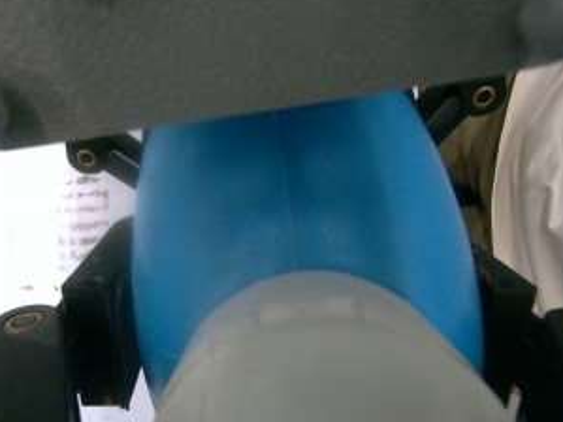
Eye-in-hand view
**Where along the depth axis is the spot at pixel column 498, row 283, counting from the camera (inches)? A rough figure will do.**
It's about 3 inches away.

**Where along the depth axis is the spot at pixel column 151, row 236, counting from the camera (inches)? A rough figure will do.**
It's about 3 inches away.

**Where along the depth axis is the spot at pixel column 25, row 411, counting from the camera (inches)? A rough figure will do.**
It's about 2 inches away.

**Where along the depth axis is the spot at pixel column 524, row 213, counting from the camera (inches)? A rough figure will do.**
It's about 14 inches away.

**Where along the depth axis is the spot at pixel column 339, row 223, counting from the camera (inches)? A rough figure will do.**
It's about 3 inches away.

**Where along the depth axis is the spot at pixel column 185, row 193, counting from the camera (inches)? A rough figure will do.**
It's about 3 inches away.

